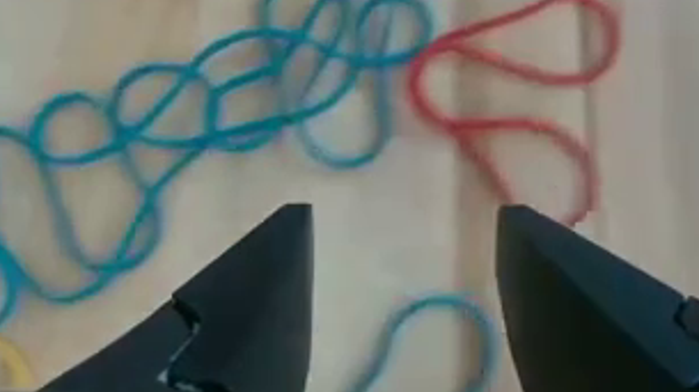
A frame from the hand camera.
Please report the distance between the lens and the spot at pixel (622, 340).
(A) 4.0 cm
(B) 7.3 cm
(B)
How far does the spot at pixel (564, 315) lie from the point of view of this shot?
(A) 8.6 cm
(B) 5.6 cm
(A)
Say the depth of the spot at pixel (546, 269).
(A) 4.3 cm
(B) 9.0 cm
(B)
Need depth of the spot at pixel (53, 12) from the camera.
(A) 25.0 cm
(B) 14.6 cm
(A)
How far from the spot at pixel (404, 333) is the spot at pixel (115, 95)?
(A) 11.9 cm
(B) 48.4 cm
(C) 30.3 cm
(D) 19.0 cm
(A)
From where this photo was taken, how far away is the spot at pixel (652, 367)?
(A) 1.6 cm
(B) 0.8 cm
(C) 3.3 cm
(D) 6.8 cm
(D)
